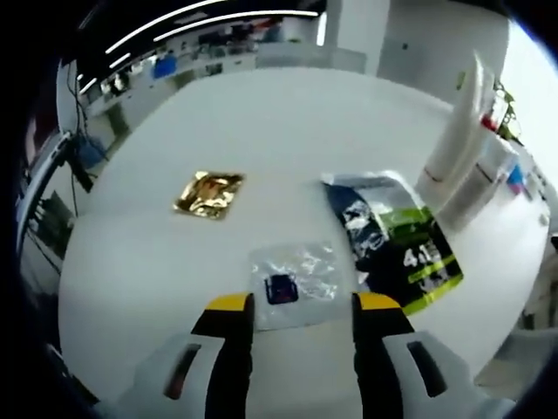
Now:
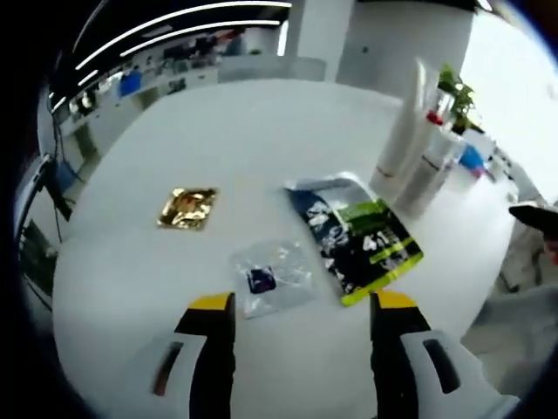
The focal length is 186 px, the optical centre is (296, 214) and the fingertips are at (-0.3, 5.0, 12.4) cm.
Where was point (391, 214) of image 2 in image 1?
[435, 224]
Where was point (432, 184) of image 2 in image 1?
[482, 196]
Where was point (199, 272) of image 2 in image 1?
[212, 268]
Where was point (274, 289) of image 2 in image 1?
[296, 301]
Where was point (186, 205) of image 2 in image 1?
[208, 190]
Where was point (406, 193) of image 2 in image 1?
[455, 202]
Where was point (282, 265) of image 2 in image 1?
[307, 274]
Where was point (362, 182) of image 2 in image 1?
[407, 184]
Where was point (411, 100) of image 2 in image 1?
[469, 101]
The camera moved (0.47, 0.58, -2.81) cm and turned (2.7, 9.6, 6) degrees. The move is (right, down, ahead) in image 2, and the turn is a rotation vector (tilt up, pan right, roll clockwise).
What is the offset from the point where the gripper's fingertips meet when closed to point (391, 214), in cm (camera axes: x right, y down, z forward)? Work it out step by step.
In image 1: (435, 224)
Lens distortion: too large to triangulate
Estimated depth ≈ 21.2 cm
Right of the camera ≈ 12.0 cm
Down from the camera ≈ -0.1 cm
From the fingertips = (right, down, depth) - fingertips = (12.0, -0.1, 21.2) - (-0.3, 5.0, 12.4) = (12.3, -5.1, 8.8) cm
If I closed now, would that point be between the fingertips? no
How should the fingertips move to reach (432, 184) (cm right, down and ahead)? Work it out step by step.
In image 1: (482, 196)
Lens distortion: too large to triangulate
Estimated depth ≈ 17.7 cm
Right of the camera ≈ 16.4 cm
Down from the camera ≈ -3.6 cm
From the fingertips = (right, down, depth) - fingertips = (16.4, -3.6, 17.7) - (-0.3, 5.0, 12.4) = (16.7, -8.6, 5.3) cm
If I closed now, would that point be between the fingertips? no
